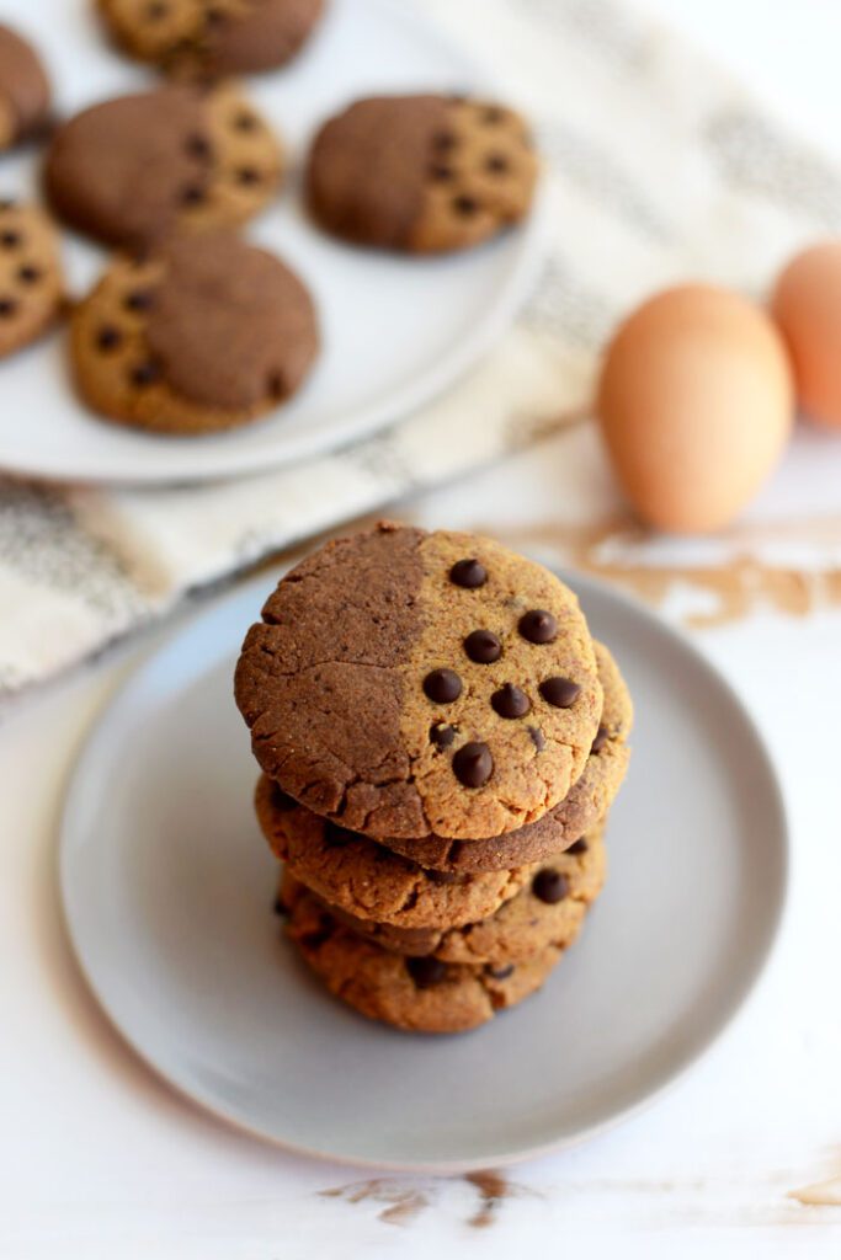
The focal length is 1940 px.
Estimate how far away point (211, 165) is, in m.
0.52
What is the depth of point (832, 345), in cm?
47.0
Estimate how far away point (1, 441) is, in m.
0.46
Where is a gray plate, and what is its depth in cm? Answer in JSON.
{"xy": [363, 1073], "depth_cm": 36.6}
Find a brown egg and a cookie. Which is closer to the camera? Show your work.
Brown egg: pixel (693, 406), depth ≈ 44.4 cm
Cookie: pixel (461, 855), depth ≈ 33.4 cm
Compare the depths: 33.4 < 44.4
Closer: cookie
